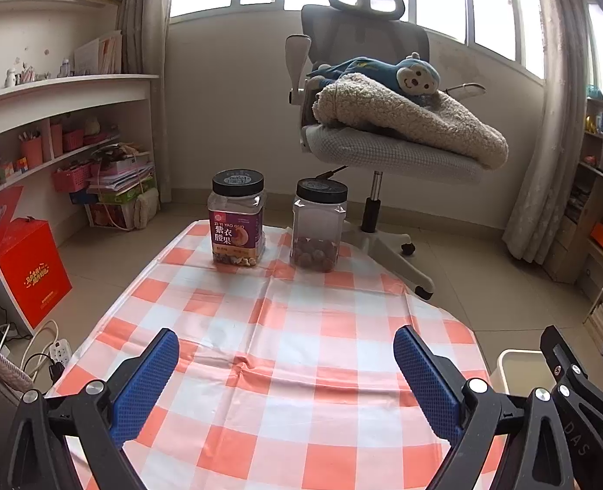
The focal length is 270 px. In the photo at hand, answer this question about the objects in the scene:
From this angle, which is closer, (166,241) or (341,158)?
(341,158)

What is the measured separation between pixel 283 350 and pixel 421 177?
48.5 centimetres

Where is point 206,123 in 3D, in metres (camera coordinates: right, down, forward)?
(-0.477, -0.630, 1.207)

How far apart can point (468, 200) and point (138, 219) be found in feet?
5.771

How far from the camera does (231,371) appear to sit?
12.20 inches

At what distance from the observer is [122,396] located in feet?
0.190

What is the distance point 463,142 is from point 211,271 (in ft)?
2.096

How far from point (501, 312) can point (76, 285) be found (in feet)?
5.495

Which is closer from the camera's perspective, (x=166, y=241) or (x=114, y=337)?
(x=114, y=337)

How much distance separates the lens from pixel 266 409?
27.0 cm

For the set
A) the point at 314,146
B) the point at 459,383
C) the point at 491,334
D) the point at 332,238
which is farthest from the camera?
the point at 491,334

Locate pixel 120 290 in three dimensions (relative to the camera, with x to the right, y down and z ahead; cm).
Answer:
(-63.4, 15.4, 77.7)

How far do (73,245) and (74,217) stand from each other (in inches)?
8.08

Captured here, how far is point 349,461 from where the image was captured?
21.6cm

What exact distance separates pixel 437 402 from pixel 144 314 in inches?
16.99

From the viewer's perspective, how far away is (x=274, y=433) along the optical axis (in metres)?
0.244

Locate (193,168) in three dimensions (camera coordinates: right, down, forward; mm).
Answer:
(-582, -422, 1336)

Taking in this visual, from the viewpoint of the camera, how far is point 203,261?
1.689 ft

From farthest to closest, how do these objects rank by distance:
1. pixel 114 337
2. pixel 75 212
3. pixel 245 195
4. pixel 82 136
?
pixel 75 212 > pixel 82 136 > pixel 245 195 > pixel 114 337

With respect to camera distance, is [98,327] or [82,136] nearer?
[98,327]

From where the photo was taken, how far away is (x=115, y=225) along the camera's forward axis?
43.88 inches

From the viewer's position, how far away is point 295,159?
1.303 metres

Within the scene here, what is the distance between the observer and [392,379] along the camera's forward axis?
1.033ft
